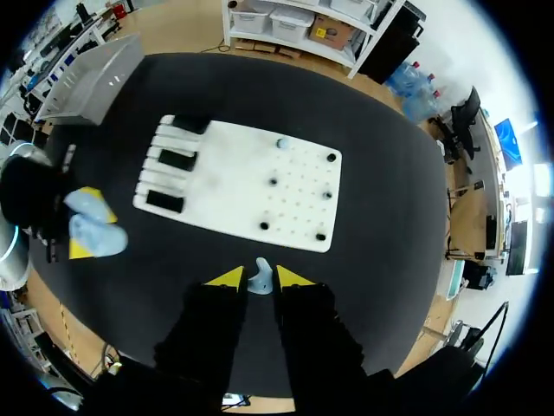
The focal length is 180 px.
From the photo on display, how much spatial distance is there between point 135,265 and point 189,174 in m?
0.168

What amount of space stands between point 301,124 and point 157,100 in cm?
27.0

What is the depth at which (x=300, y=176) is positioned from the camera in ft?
0.840

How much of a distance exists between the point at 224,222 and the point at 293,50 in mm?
1655

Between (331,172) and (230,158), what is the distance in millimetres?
150

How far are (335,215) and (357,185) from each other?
0.216ft

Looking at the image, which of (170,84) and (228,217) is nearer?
(228,217)

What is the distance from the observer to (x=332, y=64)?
1.255 metres

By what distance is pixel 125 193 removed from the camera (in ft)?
0.760

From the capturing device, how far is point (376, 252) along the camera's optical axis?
260 mm

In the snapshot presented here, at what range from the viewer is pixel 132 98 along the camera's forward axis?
254mm

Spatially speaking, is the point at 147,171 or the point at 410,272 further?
the point at 410,272

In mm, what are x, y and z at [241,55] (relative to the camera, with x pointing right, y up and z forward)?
(-213, 1250, 1174)

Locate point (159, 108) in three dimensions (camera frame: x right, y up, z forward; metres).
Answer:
(-0.191, 0.168, 0.257)

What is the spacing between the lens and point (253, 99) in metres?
0.274

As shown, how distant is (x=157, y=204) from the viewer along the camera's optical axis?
0.691 ft

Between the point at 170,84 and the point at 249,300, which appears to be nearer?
the point at 249,300

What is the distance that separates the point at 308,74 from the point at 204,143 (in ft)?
0.823

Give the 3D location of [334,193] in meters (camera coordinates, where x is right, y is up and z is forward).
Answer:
(0.101, 0.013, 0.258)

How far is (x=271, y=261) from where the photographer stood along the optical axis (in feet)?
0.796

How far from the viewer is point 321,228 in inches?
9.82
